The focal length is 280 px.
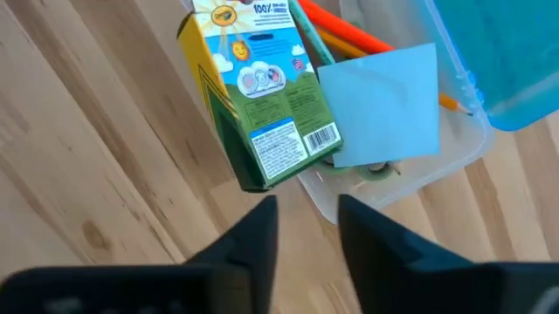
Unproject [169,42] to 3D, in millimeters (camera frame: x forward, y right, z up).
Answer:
(216, -87, 89)

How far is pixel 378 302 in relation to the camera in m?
0.071

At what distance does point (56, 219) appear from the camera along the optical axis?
0.859ft

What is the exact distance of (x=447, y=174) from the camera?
24.4 cm

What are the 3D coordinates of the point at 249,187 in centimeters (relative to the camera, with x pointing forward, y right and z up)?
(16.5, -2.0, -1.7)

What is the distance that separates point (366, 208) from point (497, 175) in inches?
8.64

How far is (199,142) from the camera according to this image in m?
0.239

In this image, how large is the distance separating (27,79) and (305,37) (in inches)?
8.91

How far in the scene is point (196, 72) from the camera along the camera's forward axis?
16.0 cm

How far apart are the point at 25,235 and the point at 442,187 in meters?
0.389

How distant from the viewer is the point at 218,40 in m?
0.146

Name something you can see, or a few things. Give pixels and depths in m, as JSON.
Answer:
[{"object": "orange-red pen", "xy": [340, 31], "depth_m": 0.199}, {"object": "light-blue notepad", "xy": [383, 104], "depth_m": 0.185}, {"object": "yellow-green crayon pack", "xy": [261, 96], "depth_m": 0.156}]

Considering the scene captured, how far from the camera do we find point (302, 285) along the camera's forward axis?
0.931 ft

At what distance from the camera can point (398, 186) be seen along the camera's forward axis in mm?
248

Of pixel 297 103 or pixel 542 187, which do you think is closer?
pixel 297 103

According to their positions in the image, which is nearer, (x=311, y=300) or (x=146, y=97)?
(x=146, y=97)

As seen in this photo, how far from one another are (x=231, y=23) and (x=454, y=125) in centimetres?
19.2

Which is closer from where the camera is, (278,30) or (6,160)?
(278,30)
